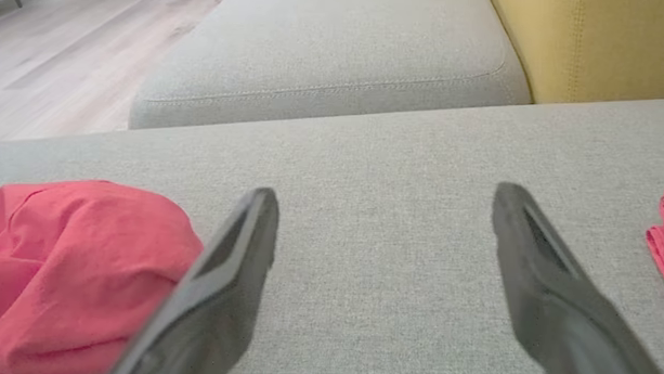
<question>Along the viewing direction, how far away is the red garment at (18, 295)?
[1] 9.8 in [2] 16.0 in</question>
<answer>[1]</answer>
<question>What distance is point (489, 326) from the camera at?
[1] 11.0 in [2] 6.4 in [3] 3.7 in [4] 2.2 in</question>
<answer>[1]</answer>
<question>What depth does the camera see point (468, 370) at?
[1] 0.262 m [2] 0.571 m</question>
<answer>[1]</answer>
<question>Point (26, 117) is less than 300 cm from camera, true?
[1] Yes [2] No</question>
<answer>[1]</answer>
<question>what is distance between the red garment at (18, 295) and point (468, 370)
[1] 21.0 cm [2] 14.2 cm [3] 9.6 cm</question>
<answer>[1]</answer>
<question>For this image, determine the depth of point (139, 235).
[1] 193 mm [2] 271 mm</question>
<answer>[2]</answer>
